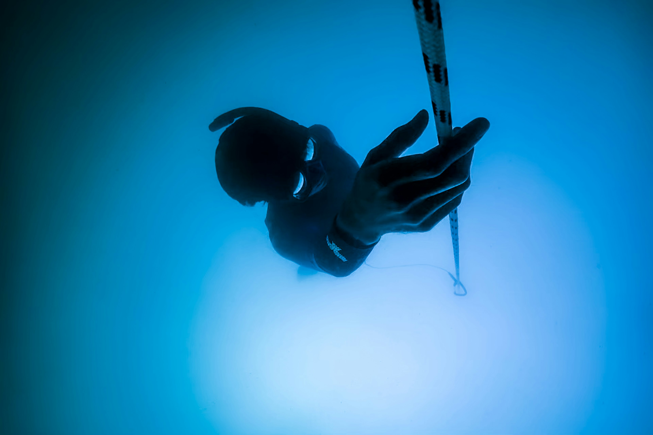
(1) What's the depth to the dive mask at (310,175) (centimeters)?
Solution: Close to 67.0 centimeters.
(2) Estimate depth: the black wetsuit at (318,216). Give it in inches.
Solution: Around 30.3 inches.
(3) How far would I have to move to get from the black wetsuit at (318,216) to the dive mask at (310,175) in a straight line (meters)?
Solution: Approximately 0.132 meters.
